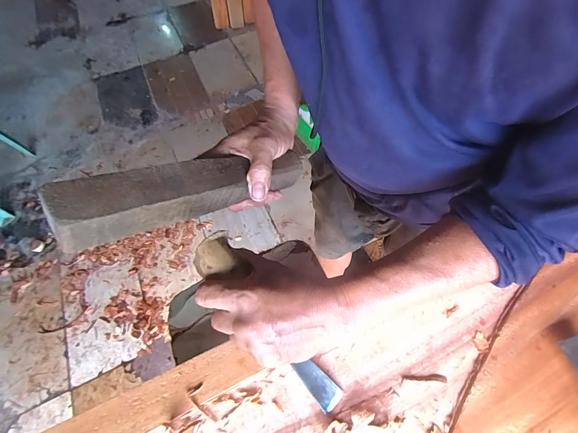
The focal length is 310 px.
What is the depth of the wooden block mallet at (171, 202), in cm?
33.5
